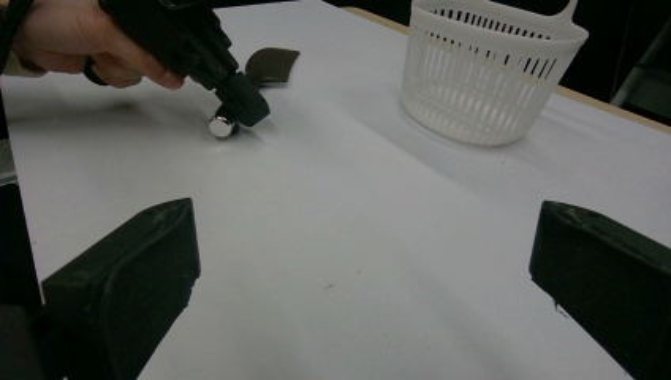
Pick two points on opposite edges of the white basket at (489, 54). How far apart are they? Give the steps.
Real span ≈ 12.5 cm
Edges: (404, 72), (562, 72)
Span in the image = 562 - 404 = 158 px
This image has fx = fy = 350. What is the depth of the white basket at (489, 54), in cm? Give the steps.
Depth = focal length × real span / span in the image = 350 × 12.5 / 158 = 27.7 cm
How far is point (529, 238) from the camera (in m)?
0.22
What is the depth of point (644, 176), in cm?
28.5
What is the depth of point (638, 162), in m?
0.30
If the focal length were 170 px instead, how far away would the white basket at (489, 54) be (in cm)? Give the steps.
Depth = focal length × real span / span in the image = 170 × 12.5 / 158 = 13.4 cm
